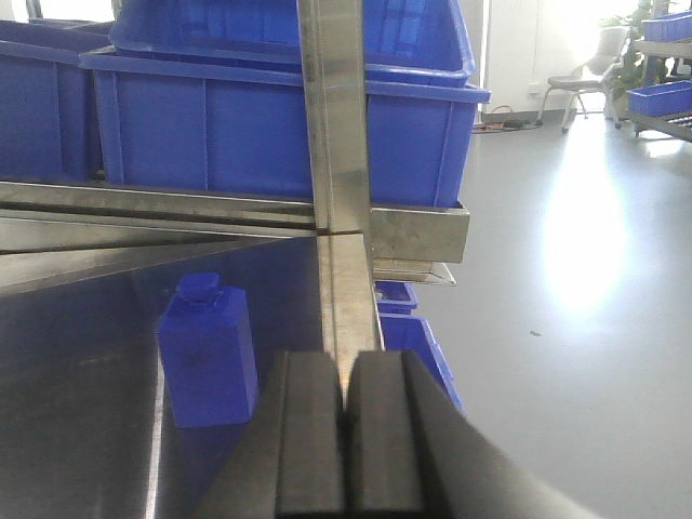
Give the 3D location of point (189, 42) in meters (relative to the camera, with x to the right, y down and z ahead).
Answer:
(-0.251, -0.328, 0.880)

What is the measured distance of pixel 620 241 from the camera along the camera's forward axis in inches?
94.57

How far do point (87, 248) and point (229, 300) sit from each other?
15.09 inches

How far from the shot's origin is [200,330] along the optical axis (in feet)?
1.018

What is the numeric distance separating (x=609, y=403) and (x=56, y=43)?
1454 mm

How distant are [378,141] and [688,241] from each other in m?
2.234

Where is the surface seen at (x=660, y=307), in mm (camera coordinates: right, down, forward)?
(1088, 221, 1861)

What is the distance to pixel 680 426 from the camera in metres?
1.324

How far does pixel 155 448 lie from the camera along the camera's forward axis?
12.14 inches

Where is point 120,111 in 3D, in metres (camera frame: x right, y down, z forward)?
(-0.261, -0.154, 0.632)

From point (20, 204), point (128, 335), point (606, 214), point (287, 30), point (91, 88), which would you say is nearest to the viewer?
point (128, 335)

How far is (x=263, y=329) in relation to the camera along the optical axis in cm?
43.1

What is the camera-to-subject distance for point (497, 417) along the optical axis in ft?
4.556

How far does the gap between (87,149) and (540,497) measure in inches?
29.60

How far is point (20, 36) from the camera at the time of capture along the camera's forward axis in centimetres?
73.6

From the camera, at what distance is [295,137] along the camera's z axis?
25.56 inches

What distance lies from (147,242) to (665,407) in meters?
1.367

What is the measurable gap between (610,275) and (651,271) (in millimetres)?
164

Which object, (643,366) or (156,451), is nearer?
(156,451)

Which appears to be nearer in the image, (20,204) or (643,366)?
(20,204)

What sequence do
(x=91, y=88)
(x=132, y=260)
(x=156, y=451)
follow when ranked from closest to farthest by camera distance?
(x=156, y=451) → (x=132, y=260) → (x=91, y=88)

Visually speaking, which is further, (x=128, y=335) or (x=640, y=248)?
(x=640, y=248)

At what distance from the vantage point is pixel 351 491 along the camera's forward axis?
79 mm
